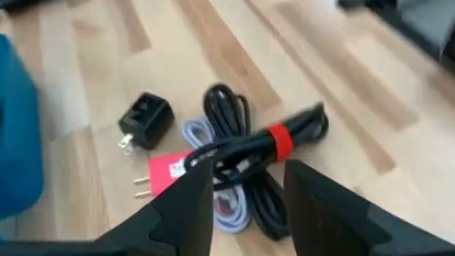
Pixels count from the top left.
The remaining forward travel before the fingers are even with the small black plug is 0.19 metres.
The side of the gripper that the small black plug is on is the left.
From the end effector fingertips to the red strap it is 0.15 metres.
